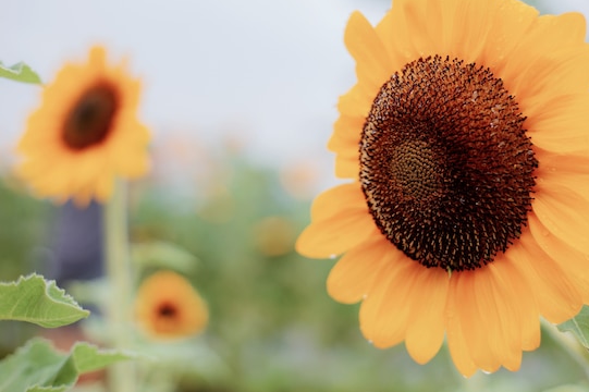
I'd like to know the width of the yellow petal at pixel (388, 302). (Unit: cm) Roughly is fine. 2 centimeters
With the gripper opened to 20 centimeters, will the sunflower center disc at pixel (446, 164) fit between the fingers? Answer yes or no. yes
